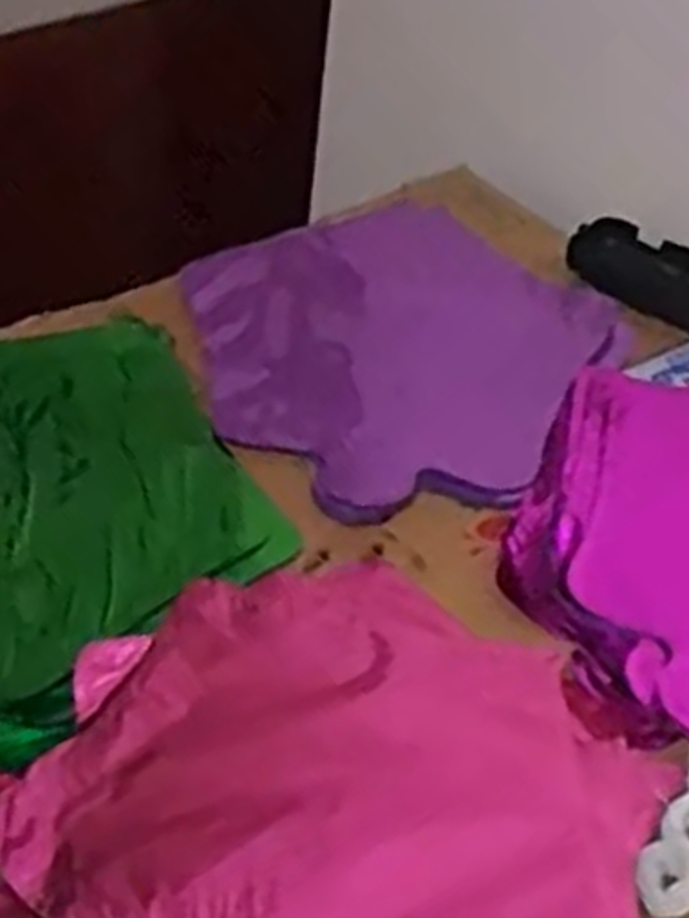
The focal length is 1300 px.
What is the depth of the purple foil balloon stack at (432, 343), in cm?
69.9
